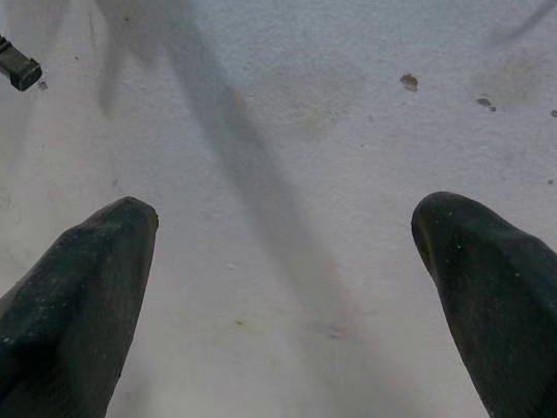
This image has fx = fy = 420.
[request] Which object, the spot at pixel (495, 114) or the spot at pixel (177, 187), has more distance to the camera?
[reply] spot at pixel (177, 187)
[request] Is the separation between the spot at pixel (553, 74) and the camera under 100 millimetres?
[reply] no
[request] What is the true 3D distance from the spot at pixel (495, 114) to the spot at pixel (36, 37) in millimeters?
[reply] 288
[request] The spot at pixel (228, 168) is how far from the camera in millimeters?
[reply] 281
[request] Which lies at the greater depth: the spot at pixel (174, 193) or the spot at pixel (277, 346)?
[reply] spot at pixel (277, 346)
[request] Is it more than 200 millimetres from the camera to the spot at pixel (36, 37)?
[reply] yes
